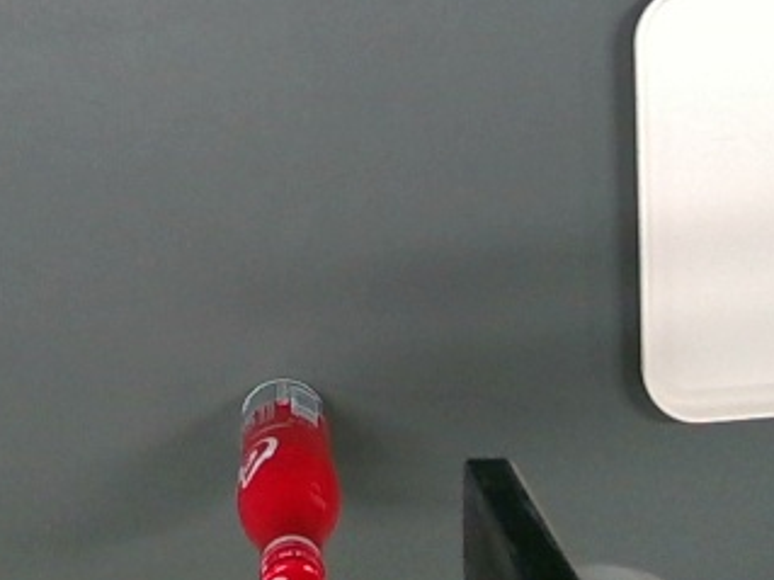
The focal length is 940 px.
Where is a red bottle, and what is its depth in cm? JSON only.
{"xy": [289, 501], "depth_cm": 44.9}
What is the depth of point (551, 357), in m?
0.574
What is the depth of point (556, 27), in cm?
54.9
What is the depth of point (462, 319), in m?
0.571
